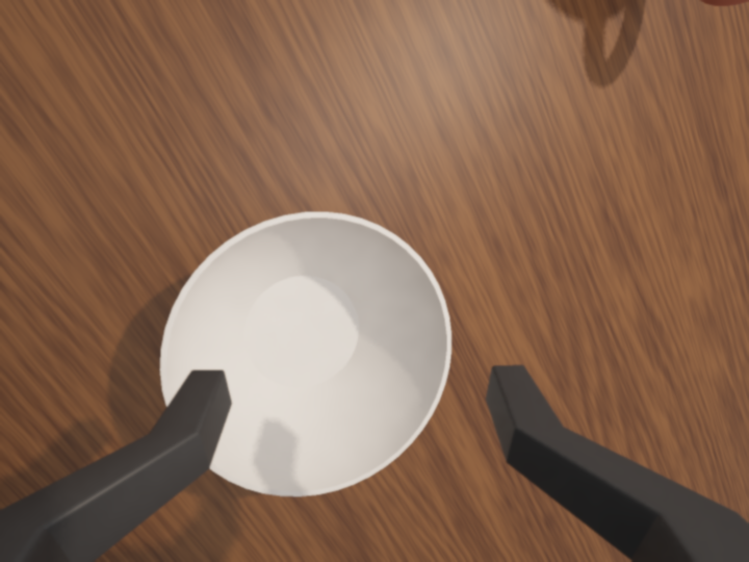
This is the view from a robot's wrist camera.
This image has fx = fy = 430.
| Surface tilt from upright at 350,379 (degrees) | 42° |
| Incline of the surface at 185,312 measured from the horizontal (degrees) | 70° |
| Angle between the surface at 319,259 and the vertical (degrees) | 40° |
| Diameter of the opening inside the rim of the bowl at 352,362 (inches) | 3.4 inches |
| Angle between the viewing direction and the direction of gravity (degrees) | 20° |
